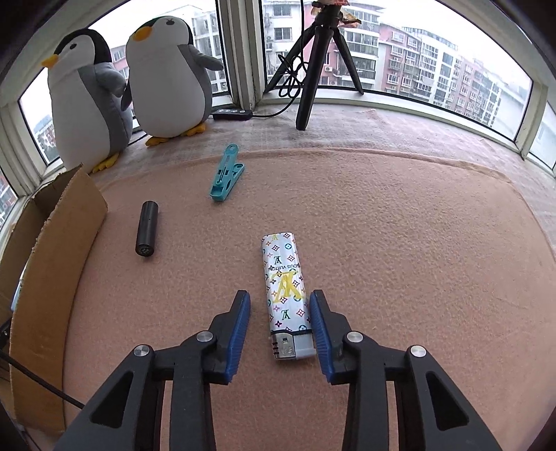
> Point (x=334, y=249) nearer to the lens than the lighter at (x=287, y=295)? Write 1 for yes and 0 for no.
0
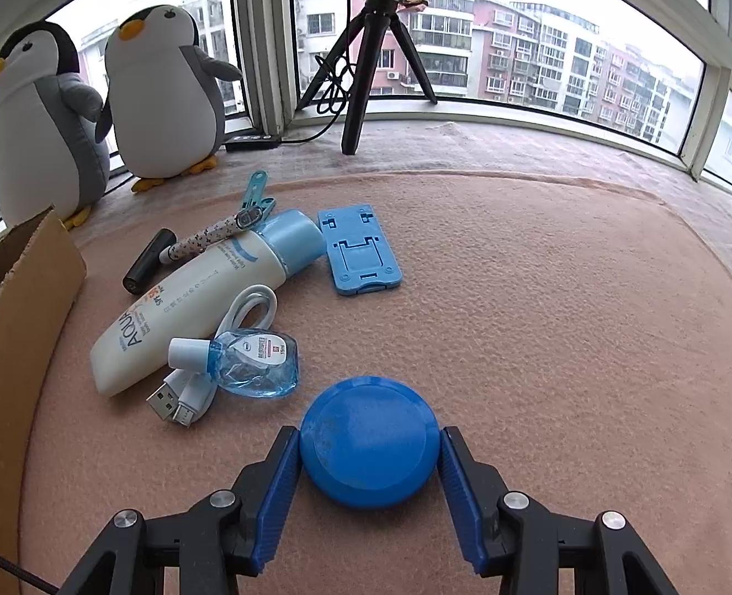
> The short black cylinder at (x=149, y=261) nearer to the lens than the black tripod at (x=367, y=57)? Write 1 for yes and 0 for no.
1
